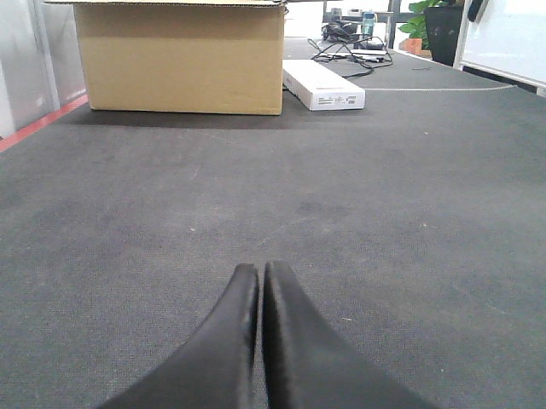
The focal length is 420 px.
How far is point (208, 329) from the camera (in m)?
0.080
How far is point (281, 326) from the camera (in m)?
0.086
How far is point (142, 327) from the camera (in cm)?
32.7
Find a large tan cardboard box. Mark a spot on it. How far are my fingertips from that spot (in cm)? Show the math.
Where the fingertips would meet: pixel (264, 290), depth ≈ 12.0 cm
Large tan cardboard box: pixel (180, 58), depth ≈ 82.6 cm
Ahead = object depth - fingertip depth = 82.6 - 12.0 = 70.6 cm
Right of the fingertips ≈ -16.2 cm
Down from the fingertips ≈ -27.9 cm
Distance = √(ahead² + right² + down²) = √(70.6² + (-16.2)² + (-27.9)²) = 77.6 cm
